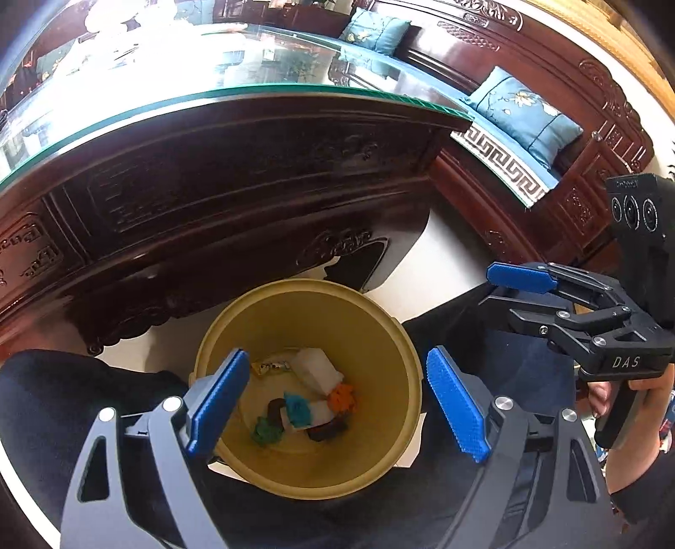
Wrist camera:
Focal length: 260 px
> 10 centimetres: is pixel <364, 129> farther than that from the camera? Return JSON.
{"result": true}
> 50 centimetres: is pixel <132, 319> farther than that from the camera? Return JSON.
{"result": false}
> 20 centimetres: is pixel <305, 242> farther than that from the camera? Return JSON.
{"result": true}
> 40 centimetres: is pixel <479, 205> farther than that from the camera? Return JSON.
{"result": true}
